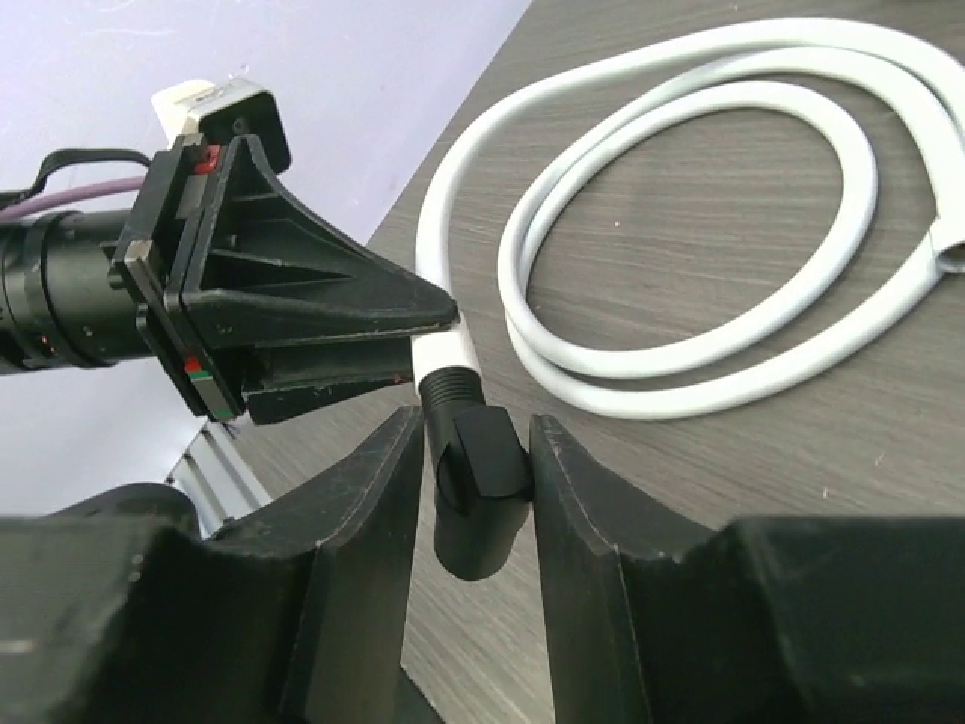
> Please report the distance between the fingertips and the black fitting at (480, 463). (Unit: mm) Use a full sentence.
The black fitting at (480, 463) sits 8 mm from the gripper's fingertips.
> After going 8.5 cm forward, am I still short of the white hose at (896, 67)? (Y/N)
Y
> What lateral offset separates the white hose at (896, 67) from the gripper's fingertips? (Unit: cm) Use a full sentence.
Measured sideways from the fingers, the position of the white hose at (896, 67) is 20.0 cm to the right.
